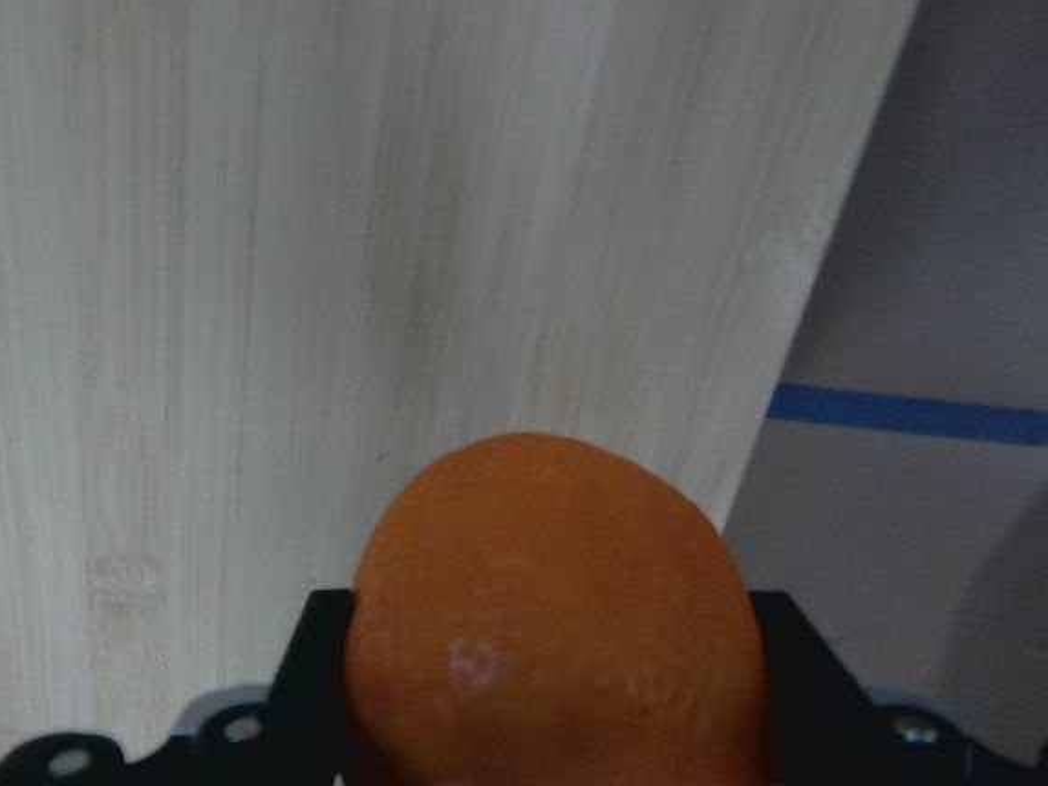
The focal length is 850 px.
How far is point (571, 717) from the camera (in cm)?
12.0
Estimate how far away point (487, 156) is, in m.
0.165
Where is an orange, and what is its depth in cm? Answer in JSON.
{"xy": [555, 631], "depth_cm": 12.3}
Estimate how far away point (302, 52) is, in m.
0.156
